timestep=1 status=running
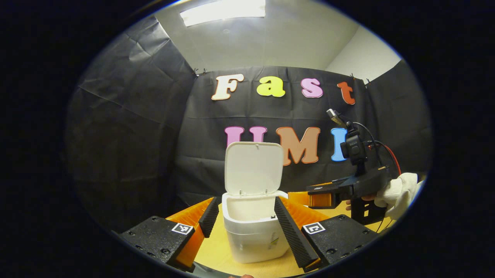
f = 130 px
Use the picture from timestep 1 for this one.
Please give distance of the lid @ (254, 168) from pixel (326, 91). They're about 92.8 centimetres apart.
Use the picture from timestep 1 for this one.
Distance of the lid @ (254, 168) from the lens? Approximately 35.5 centimetres.
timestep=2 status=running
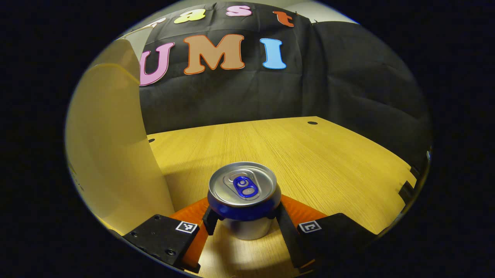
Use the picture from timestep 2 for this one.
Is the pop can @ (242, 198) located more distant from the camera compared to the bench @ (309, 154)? nope
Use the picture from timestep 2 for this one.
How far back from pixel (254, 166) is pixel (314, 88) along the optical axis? 46.9 centimetres farther.
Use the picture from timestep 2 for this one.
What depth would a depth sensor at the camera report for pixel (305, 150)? The depth is 32.0 centimetres.
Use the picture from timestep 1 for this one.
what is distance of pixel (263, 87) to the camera It's roughly 87.4 centimetres from the lens.
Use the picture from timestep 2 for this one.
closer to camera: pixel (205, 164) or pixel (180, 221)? Pixel (180, 221) is the nearer one.
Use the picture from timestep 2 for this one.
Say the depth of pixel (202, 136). It's roughly 46.5 centimetres from the lens.
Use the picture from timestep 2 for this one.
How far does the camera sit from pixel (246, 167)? The camera is 11.4 centimetres from pixel (246, 167).
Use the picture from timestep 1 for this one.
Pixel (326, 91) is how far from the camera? 76.7 centimetres or so.
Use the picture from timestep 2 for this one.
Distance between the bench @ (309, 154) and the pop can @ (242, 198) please Best guess: 27.1 centimetres.
